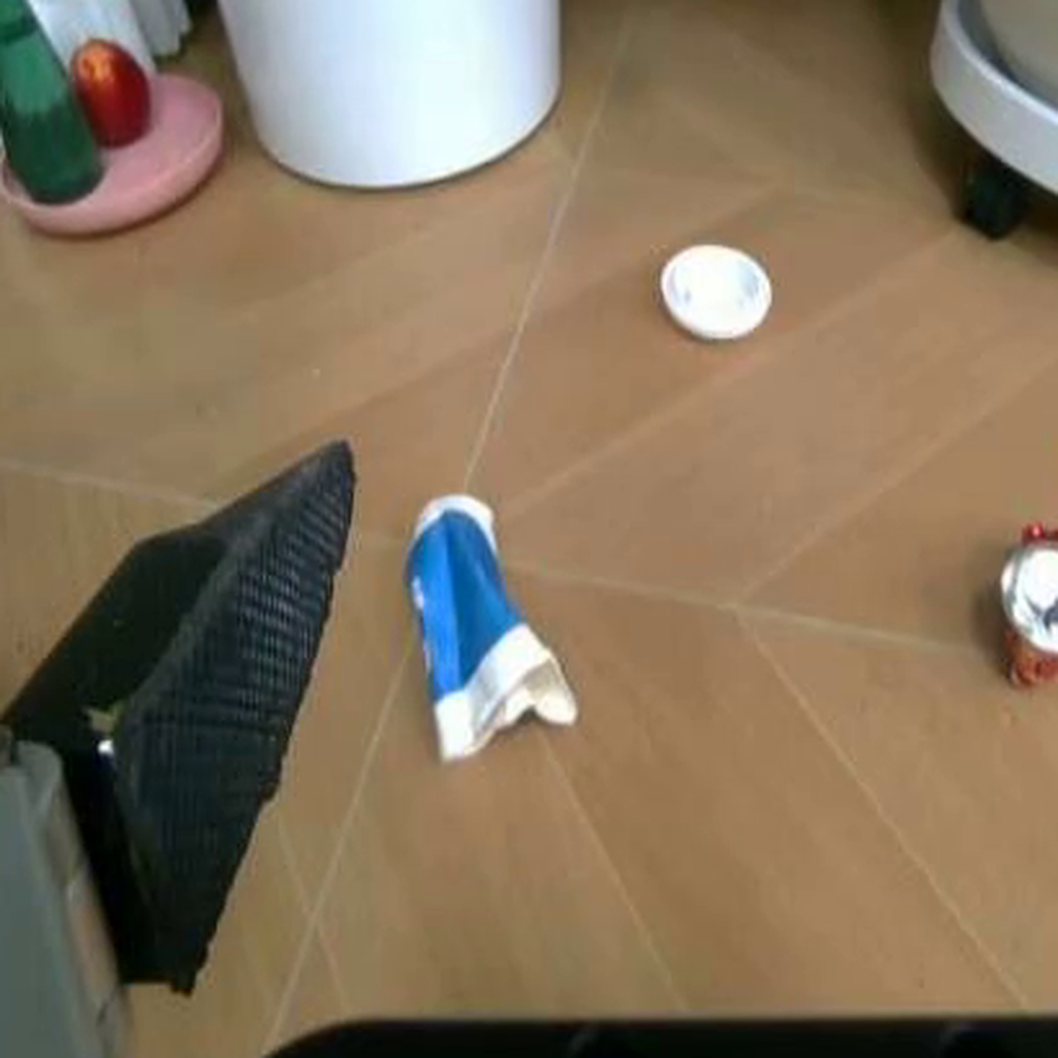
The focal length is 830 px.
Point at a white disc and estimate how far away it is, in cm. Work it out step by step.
Pixel: (713, 292)
Opposite edges: (661, 294), (772, 294)
Span in pixels = 772 - 661 = 111 px
True span ~ 9.4 cm
Distance = focal length * true span / span in pixels = 830 * 9.4 / 111 = 70.3 cm
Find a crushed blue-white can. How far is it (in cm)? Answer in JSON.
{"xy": [478, 656], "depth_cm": 47.5}
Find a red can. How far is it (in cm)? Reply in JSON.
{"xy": [1054, 597], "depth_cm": 48.2}
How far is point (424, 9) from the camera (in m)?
0.741
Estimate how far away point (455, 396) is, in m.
0.663
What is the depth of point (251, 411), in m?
0.656
